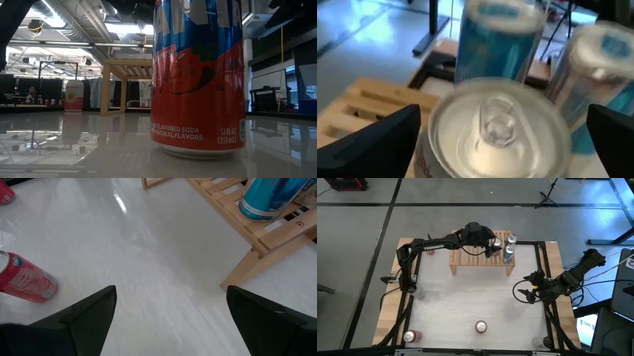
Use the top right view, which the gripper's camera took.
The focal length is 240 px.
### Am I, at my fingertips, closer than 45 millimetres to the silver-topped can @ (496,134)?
Yep.

